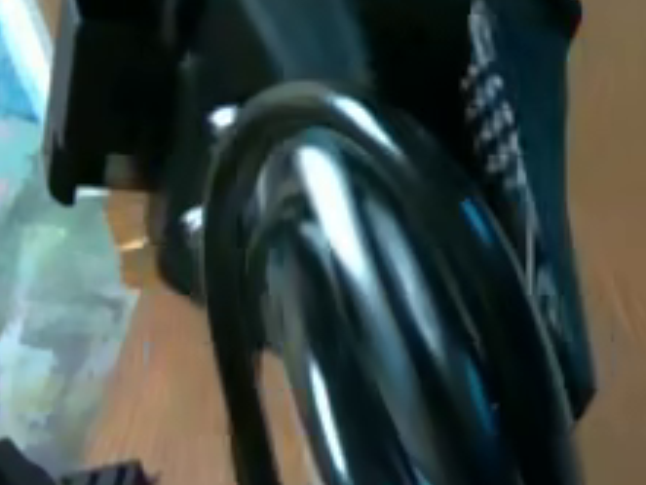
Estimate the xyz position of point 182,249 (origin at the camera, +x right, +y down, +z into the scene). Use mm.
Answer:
(-24, 2, 181)

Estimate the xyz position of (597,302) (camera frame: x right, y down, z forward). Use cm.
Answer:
(23.8, 5.1, 79.4)

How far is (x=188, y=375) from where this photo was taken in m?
0.858

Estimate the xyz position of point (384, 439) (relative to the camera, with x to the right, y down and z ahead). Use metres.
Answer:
(0.005, 0.015, 0.074)

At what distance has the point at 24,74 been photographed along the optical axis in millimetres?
985

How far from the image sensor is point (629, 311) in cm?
77.1

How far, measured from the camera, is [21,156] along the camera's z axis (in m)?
1.021

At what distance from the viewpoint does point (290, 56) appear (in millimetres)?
149

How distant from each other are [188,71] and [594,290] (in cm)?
70.0

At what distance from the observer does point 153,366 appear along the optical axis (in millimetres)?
885

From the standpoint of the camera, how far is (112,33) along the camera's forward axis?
18.1 centimetres

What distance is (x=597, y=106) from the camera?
0.969m

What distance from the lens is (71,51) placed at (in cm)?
18.1
